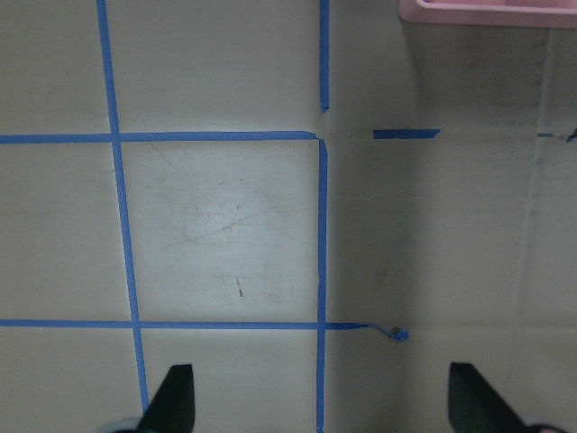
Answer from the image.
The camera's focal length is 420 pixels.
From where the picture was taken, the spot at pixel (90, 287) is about 532 millimetres away.
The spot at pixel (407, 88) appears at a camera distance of 458 millimetres.
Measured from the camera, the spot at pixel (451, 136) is 469 millimetres away.
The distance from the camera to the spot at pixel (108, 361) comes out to 557 millimetres.
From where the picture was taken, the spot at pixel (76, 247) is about 519 millimetres away.
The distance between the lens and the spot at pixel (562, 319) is 519 millimetres.
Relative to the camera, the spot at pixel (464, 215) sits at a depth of 491 millimetres.
